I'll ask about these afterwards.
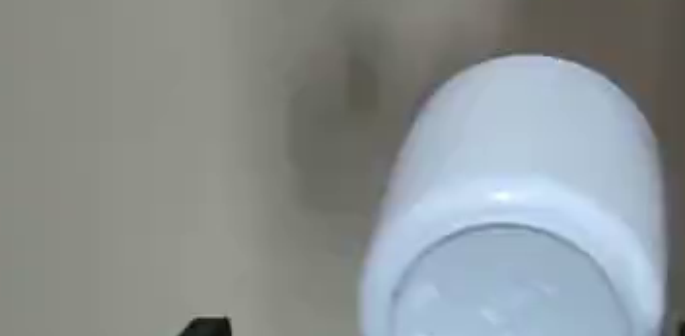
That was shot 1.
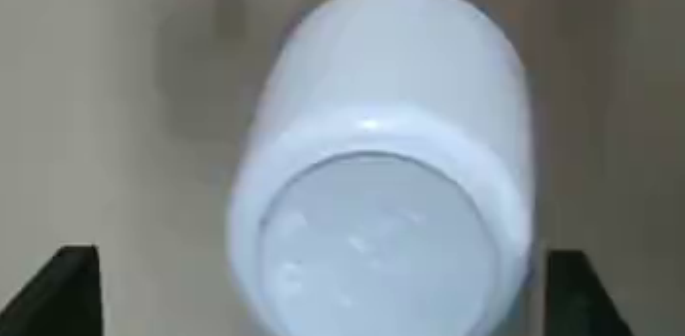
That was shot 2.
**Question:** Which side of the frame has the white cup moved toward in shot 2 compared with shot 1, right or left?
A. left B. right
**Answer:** A

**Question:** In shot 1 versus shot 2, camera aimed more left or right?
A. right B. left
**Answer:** B

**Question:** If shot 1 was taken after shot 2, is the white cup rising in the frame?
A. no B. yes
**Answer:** A

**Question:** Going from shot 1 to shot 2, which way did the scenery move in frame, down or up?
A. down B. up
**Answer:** B

